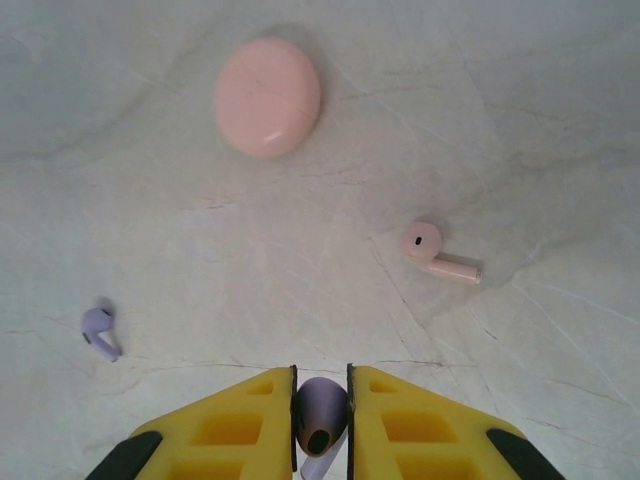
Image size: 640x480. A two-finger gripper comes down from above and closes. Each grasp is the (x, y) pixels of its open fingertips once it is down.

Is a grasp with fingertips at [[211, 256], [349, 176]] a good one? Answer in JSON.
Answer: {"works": false, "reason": "misses"}

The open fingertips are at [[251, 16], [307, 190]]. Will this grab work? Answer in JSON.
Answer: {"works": true}

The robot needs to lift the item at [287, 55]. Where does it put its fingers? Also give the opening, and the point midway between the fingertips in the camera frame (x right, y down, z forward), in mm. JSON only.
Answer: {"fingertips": [[241, 175], [311, 27]], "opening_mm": 71, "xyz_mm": [-18, -61, 176]}

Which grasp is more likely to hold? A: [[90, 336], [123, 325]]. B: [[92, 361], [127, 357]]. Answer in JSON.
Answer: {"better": "A", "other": "slips"}

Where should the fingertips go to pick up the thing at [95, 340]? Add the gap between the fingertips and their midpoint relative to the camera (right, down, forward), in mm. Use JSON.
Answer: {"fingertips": [[76, 333], [135, 319]], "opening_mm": 52, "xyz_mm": [-124, 50, 229]}

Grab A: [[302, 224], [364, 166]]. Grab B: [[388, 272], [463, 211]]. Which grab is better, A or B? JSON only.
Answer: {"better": "B", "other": "misses"}

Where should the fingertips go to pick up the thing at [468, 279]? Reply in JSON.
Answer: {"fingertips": [[407, 277], [453, 218]]}

